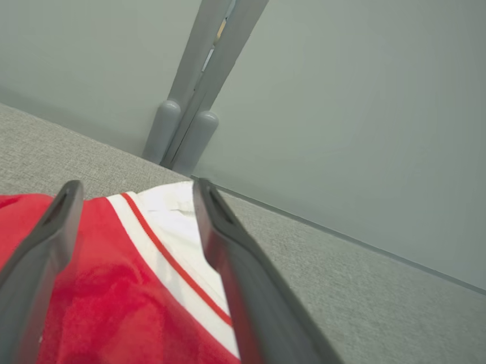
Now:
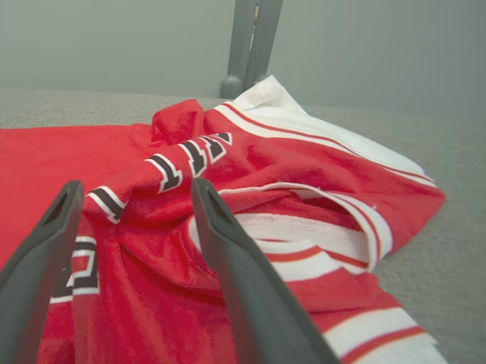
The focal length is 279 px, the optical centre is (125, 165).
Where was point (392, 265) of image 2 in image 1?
out of view
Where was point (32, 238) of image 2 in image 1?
on the gripper
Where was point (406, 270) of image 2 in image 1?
out of view
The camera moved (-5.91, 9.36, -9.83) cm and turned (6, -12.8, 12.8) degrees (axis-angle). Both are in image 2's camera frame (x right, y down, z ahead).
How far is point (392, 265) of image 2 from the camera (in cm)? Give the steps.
Same point in image 1: out of view, so can't triangulate
Estimated depth ≈ 14.0 cm
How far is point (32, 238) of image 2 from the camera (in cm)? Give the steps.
Same point in image 1: it moves with the camera, so can't triangulate
Estimated depth ≈ 8.0 cm
